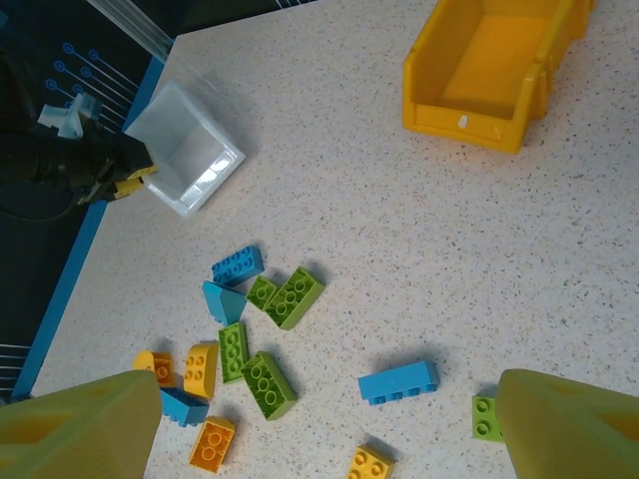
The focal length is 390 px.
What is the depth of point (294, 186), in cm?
49.6
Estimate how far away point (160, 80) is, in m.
0.752
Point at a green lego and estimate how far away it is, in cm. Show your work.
Location: (272, 391)
Opposite edges: (251, 358), (284, 412)
Size in pixels = √((284 - 251)² + (412 - 358)²) = 63 px
Real size ≈ 6.6 cm
Distance = focal length × real size / size in pixels = 390 × 6.6 / 63 = 40.9 cm
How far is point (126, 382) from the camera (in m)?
0.082
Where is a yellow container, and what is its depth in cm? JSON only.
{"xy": [484, 57], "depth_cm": 42.0}
